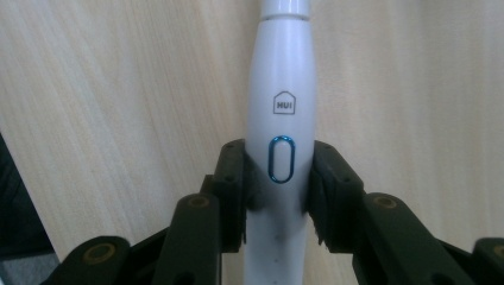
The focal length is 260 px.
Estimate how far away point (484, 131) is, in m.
0.136
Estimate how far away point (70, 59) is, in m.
0.120
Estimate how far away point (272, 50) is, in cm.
8.1
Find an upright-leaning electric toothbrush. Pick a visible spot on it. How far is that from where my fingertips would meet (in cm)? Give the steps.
Where the fingertips would meet: pixel (271, 157), depth ≈ 11.2 cm
Upright-leaning electric toothbrush: pixel (282, 88), depth ≈ 8.1 cm
Forward = object depth − fingertip depth = 8.1 − 11.2 = -3.1 cm
Right of the fingertips ≈ 0.1 cm
Down from the fingertips ≈ -2.3 cm
Distance = √(forward² + right² + down²) = √((-3.1)² + 0.1² + (-2.3)²) = 3.9 cm
